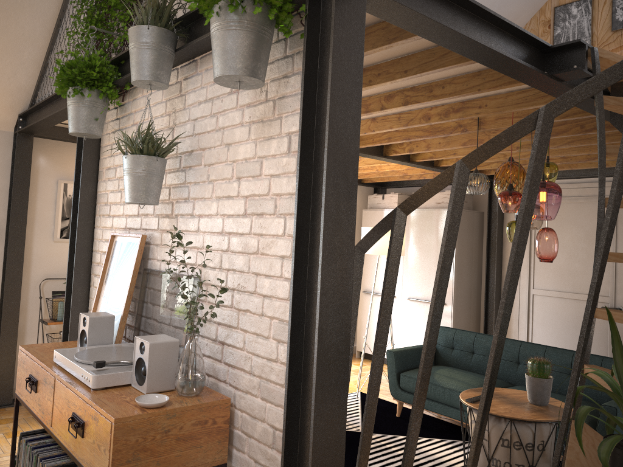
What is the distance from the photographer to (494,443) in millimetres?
3122

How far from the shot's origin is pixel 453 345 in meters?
5.08

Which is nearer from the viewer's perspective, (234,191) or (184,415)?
(184,415)

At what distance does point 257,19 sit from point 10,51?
336 centimetres

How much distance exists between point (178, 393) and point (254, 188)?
795 millimetres

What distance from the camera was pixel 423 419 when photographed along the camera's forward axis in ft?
15.9

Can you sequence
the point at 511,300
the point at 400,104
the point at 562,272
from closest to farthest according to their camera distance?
the point at 511,300
the point at 400,104
the point at 562,272

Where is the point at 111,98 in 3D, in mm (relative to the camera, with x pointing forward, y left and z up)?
(2974, 1106, 617)

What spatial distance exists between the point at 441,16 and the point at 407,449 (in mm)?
1513

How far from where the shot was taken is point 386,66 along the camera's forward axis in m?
2.76

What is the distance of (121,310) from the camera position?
2.61 metres

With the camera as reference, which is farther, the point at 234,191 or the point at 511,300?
the point at 234,191

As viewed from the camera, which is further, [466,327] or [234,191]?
[466,327]

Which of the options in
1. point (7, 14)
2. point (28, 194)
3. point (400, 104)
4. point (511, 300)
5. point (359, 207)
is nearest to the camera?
point (511, 300)

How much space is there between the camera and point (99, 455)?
5.76 ft

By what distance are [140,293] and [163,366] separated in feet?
2.28

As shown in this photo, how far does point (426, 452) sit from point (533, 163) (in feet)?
10.8

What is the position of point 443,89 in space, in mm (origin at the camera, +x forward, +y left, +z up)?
(3005, -738, 678)

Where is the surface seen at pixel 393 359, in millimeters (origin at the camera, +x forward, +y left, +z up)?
(4875, -746, -1349)

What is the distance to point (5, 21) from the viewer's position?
4022mm

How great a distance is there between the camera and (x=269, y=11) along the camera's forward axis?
5.71 ft

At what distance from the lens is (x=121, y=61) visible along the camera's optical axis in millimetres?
2913

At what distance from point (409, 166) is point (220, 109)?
3509 mm
